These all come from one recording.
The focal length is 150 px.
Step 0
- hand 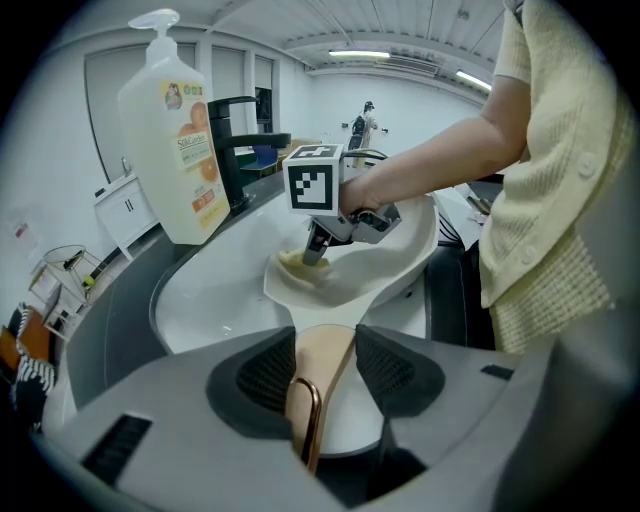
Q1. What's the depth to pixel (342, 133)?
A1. The camera sees pixel (342, 133) at a depth of 3.365 meters.

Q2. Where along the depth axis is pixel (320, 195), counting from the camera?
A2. In this image, the depth of pixel (320, 195) is roughly 0.163 meters.

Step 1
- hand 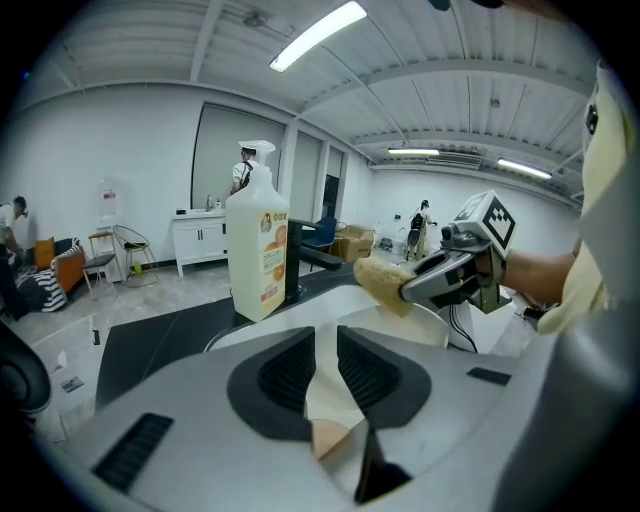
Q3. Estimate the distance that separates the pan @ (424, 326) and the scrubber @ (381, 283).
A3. Straight-line distance, the pan @ (424, 326) to the scrubber @ (381, 283): 0.173 meters.

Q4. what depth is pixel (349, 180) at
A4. The distance between the lens and pixel (349, 180) is 3.915 meters.

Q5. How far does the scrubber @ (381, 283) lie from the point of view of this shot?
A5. Along the camera's viewing axis, the scrubber @ (381, 283) is 0.198 meters out.

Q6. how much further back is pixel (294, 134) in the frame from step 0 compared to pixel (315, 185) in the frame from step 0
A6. The front-to-back separation from pixel (315, 185) in the frame from step 0 back to pixel (294, 134) in the frame from step 0 is 3.088 meters.

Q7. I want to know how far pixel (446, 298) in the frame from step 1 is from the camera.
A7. The estimated depth of pixel (446, 298) in the frame from step 1 from the camera is 0.183 meters.

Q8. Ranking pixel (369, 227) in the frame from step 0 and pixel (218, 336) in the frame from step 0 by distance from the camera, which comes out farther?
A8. Of pixel (369, 227) in the frame from step 0 and pixel (218, 336) in the frame from step 0, the one sitting further away is pixel (369, 227) in the frame from step 0.

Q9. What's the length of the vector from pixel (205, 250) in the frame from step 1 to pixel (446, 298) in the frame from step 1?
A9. The vector from pixel (205, 250) in the frame from step 1 to pixel (446, 298) in the frame from step 1 has a length of 2.415 meters.

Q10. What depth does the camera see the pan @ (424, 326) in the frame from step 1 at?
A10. The pan @ (424, 326) in the frame from step 1 has a depth from the camera of 0.254 meters.

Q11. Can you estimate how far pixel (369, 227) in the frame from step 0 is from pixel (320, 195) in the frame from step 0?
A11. Taking depth into account, pixel (320, 195) in the frame from step 0 and pixel (369, 227) in the frame from step 0 are 0.086 meters apart.

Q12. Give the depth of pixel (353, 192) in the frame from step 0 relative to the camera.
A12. The z-distance from the camera to pixel (353, 192) in the frame from step 0 is 0.189 meters.

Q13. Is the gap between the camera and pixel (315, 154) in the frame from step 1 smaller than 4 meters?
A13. Yes.

